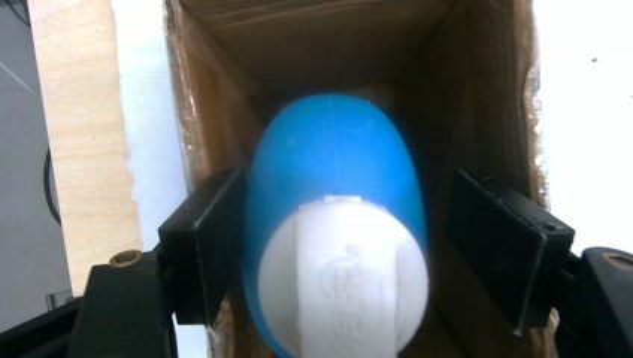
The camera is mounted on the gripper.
(1) Estimate how far the spot at x=203, y=302 lies from the open cardboard box seen at x=299, y=45 in the physical scene. Reply in plain English.
Solution: About 0.104 meters.
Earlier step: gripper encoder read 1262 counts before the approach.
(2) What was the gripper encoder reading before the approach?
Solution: 1262 counts
(3) What's the z-distance of the open cardboard box seen at x=299, y=45 from the camera? Reply in plain English.
Solution: About 0.132 meters.
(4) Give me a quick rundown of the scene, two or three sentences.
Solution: A blue and white rounded plastic item is in a brown cardboard box, with black gripper fingers on either side of it. The box sits on a white surface, with a strip of light wood and a grey floor visible at the left.
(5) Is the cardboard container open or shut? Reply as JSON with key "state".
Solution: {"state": "open"}
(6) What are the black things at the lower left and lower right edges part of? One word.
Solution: gripper
